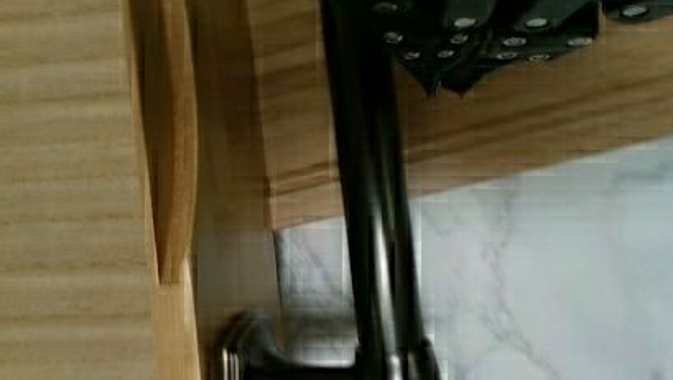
[request] Find the distance between pixel (134, 301) and the camera. [millimeters] A rough figure will do. Leave out the unit.
[reply] 231
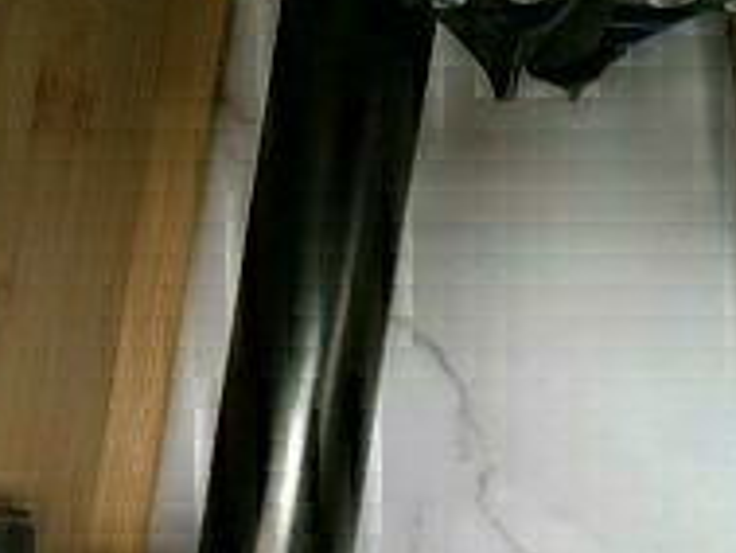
[request] Find the distance between pixel (453, 383) and the camera. [millimeters] A rough figure will do. Leave out the unit.
[reply] 227
